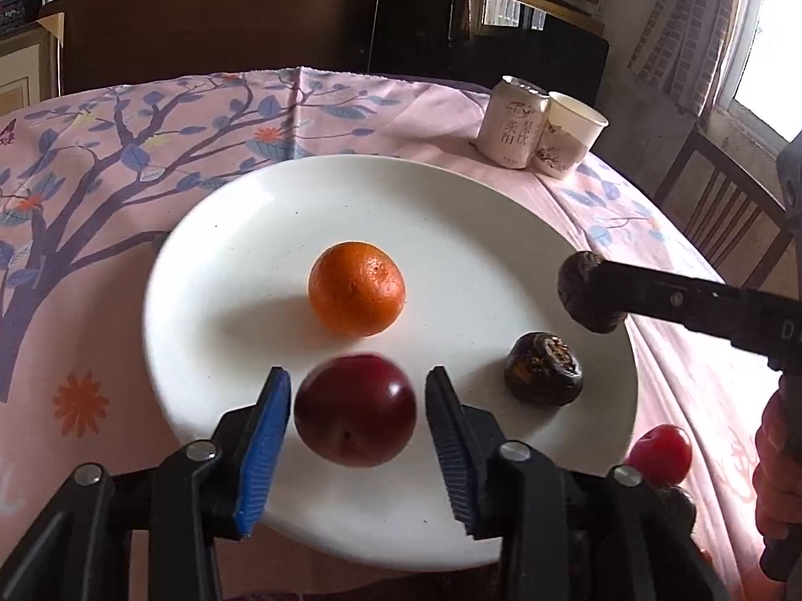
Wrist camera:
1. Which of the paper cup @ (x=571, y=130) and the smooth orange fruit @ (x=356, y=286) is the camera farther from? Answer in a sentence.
Of the paper cup @ (x=571, y=130) and the smooth orange fruit @ (x=356, y=286), the more distant from the viewpoint is the paper cup.
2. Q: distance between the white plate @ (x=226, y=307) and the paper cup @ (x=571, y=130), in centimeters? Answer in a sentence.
Going straight from the white plate @ (x=226, y=307) to the paper cup @ (x=571, y=130) covers 36.8 centimetres.
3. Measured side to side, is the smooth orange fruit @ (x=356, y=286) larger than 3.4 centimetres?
yes
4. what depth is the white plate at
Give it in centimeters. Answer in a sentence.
The picture puts the white plate at a depth of 18.7 centimetres.
